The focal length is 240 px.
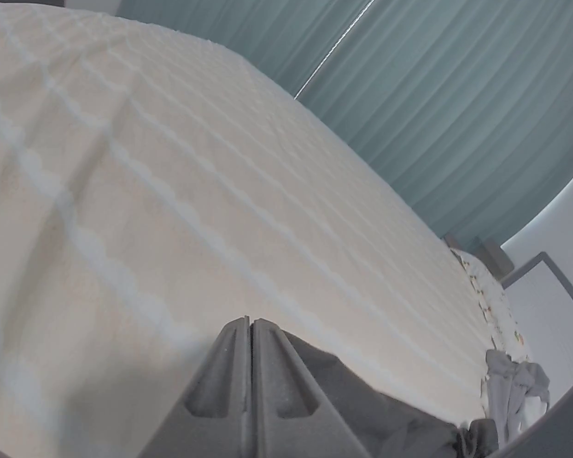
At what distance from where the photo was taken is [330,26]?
1.05m

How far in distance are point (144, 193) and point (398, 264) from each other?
458mm

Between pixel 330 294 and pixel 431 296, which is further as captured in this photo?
pixel 431 296

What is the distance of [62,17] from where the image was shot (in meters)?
0.20

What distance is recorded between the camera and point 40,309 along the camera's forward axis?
78mm

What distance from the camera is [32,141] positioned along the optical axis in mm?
107

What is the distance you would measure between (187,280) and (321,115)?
1.39 metres

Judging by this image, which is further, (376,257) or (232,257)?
(376,257)

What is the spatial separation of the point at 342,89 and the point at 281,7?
2.001 ft

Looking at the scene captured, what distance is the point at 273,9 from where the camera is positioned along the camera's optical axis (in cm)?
104.8

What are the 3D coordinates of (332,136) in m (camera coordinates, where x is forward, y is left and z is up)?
(0.921, -0.194, 0.367)

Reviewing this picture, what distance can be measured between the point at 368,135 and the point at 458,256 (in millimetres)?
841

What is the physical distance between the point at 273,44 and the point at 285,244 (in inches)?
55.85

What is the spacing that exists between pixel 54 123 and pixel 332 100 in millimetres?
1389

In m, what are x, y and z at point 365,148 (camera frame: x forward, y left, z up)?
(1.359, -0.479, 0.464)

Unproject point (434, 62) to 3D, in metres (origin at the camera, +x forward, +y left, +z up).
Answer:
(1.023, -0.845, 0.863)

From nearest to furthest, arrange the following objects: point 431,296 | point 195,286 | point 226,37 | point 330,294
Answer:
1. point 195,286
2. point 330,294
3. point 431,296
4. point 226,37

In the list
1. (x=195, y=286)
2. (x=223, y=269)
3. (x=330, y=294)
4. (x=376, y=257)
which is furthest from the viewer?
(x=376, y=257)

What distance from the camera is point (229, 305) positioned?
0.16 meters

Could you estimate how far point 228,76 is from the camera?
0.55 metres

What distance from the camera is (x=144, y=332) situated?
11.4 centimetres

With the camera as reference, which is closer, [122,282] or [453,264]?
[122,282]

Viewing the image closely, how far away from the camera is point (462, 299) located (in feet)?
2.39
